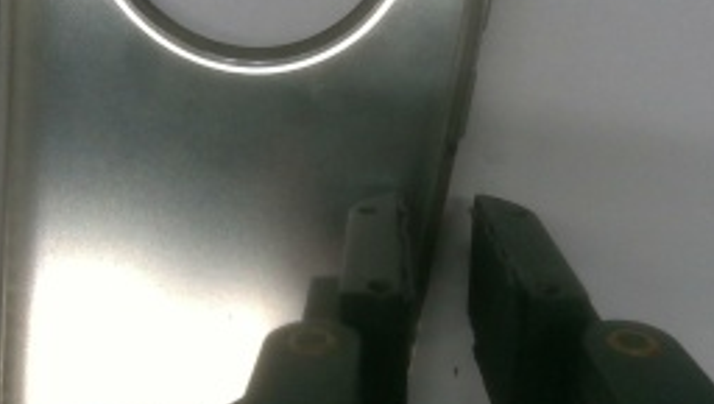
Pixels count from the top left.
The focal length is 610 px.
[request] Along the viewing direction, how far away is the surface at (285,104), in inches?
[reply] 4.3 in
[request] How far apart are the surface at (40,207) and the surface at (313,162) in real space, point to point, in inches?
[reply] 2.0 in
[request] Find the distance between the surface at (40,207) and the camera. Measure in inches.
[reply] 4.5 in
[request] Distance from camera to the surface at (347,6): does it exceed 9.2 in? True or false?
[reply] false
